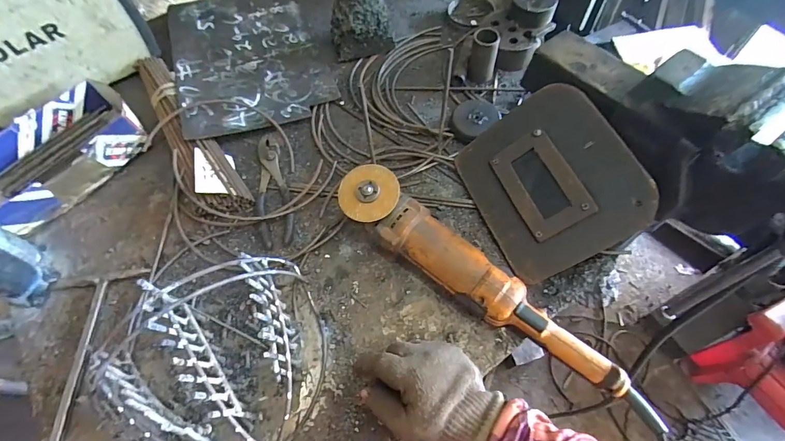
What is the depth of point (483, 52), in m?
0.619
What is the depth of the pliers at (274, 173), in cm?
57.1
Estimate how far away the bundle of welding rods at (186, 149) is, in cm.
60.8
